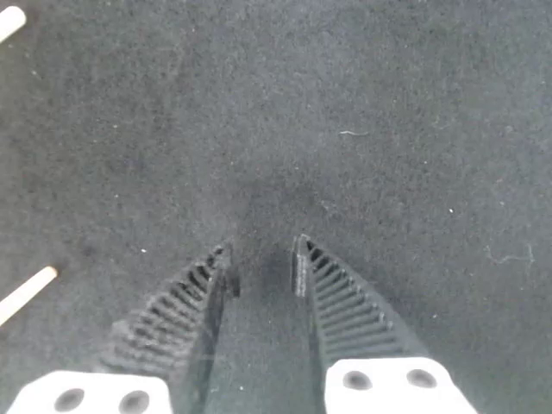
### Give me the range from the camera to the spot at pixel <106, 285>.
That's 5 inches.

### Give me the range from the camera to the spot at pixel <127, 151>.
That's 5 inches.

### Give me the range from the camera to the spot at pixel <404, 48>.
That's 6 inches.

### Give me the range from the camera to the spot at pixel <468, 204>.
That's 6 inches.

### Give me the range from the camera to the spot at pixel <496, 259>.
That's 6 inches.

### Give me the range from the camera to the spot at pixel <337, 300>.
That's 4 inches.

